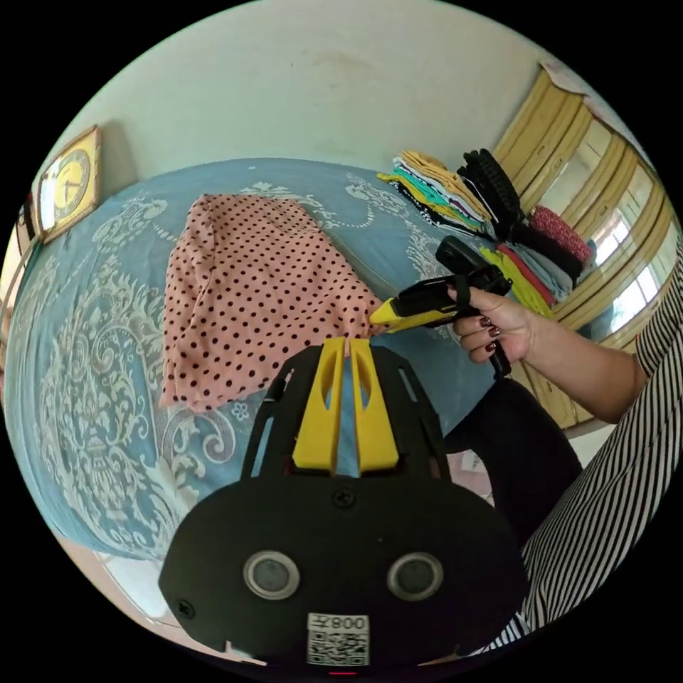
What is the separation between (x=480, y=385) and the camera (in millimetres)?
408

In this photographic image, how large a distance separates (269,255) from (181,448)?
0.37 metres

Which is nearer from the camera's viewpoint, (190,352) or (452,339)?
(190,352)

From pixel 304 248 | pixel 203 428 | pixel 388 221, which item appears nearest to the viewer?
pixel 203 428

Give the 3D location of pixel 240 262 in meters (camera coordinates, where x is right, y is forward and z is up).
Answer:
(-0.194, 0.327, 0.160)

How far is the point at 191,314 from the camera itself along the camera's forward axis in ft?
0.88

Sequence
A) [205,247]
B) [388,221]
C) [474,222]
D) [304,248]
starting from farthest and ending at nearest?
[474,222] > [388,221] > [304,248] > [205,247]

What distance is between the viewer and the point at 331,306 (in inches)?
13.69

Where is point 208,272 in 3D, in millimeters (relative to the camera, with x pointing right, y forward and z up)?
(-234, 283, 131)

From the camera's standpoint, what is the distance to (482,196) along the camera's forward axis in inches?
33.31

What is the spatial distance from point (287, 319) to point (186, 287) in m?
0.20

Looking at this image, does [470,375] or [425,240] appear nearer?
[470,375]

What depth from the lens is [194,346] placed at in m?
0.24

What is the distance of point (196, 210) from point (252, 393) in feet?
1.30

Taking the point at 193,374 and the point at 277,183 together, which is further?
the point at 277,183

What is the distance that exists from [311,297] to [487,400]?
496 mm

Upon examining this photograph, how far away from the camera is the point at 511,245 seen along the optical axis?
939 millimetres

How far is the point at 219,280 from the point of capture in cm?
29.3

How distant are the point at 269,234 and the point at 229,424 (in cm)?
39.1

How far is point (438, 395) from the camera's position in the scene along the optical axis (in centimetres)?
35.8

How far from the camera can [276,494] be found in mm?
47

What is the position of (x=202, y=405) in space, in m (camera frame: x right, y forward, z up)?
(-0.192, 0.224, -0.078)

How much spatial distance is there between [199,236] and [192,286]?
0.11 meters
